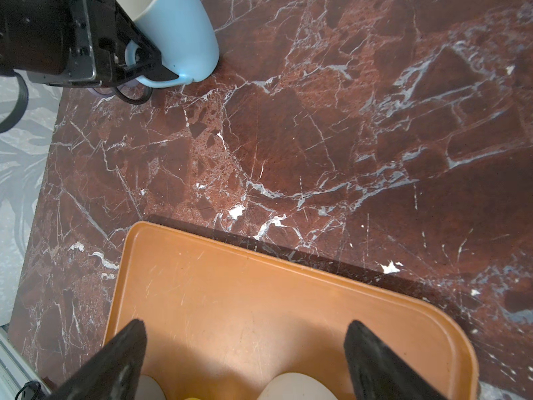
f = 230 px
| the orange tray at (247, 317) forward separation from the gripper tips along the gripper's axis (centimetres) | 9.9 |
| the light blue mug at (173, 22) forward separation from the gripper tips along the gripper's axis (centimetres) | 21.8 |
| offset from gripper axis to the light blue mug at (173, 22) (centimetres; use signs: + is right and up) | -6.5, 13.6 |
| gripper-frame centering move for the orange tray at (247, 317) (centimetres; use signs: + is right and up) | 0.8, -12.1 |
